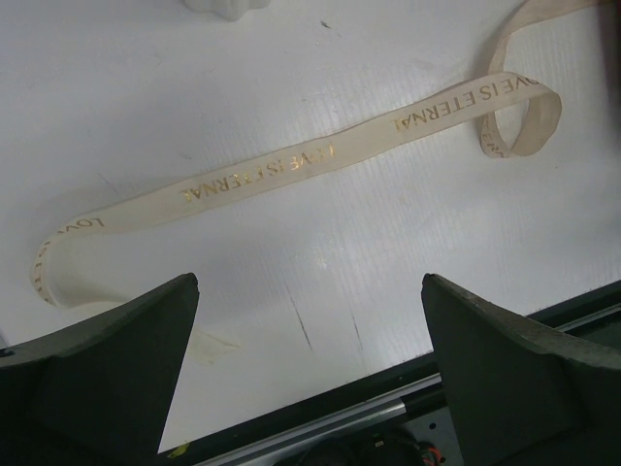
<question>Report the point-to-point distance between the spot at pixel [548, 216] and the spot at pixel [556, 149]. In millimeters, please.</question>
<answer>54 millimetres</answer>
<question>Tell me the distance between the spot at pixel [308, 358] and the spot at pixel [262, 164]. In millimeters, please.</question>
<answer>161 millimetres</answer>
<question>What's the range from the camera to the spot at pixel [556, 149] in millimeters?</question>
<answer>299 millimetres</answer>
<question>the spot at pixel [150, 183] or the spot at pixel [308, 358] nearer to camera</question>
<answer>the spot at pixel [150, 183]</answer>
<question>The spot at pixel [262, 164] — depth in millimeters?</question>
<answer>273 millimetres</answer>
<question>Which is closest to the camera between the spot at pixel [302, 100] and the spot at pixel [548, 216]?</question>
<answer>the spot at pixel [302, 100]</answer>
